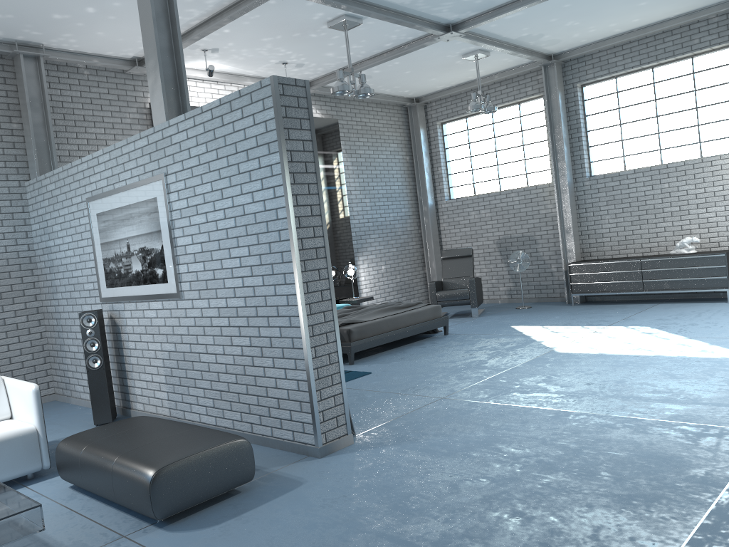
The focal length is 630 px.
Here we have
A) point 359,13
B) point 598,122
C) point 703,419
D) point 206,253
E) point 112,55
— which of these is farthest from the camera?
point 598,122

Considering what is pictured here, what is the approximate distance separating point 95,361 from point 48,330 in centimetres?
185

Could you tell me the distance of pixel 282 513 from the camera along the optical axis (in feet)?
10.9

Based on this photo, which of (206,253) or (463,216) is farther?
(463,216)

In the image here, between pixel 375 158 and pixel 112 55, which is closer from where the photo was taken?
pixel 112 55

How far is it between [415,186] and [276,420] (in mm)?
8433

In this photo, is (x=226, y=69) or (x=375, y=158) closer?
(x=226, y=69)

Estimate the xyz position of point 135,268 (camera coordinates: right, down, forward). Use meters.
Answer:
(-2.01, -0.05, 5.55)

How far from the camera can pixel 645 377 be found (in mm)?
5210

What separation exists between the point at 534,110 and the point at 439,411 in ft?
24.5

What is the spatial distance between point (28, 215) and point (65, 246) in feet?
3.23

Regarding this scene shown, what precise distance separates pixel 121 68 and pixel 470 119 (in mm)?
6346

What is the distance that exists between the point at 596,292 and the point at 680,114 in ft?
9.44

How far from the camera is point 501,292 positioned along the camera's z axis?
11486mm

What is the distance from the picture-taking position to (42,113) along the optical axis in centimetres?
711

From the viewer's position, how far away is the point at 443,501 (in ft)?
10.6

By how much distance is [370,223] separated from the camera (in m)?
11.3

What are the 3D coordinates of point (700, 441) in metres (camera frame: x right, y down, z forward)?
(1.95, 0.97, 3.66)

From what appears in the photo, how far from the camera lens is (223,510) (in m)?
3.47

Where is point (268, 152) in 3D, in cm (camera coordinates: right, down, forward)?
(-64, -79, 416)

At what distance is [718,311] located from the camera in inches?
312

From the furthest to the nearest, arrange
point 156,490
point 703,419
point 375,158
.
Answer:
point 375,158 > point 703,419 > point 156,490

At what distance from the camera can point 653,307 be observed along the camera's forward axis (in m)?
8.89
